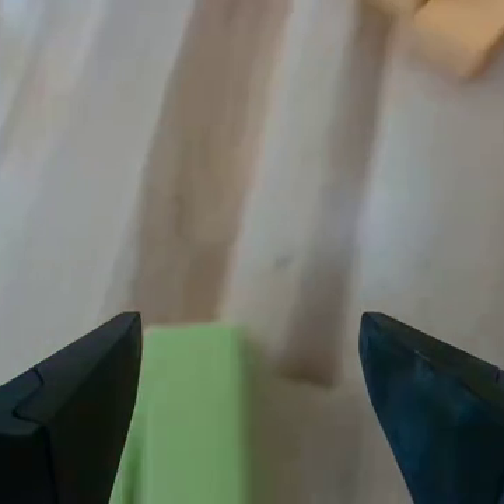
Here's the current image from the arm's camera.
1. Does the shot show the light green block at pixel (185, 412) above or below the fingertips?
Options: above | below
below
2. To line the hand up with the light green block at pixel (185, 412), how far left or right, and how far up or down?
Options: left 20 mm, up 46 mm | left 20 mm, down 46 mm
left 20 mm, down 46 mm
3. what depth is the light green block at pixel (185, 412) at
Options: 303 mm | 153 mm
153 mm
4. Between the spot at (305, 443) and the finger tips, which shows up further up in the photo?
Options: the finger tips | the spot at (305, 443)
the finger tips
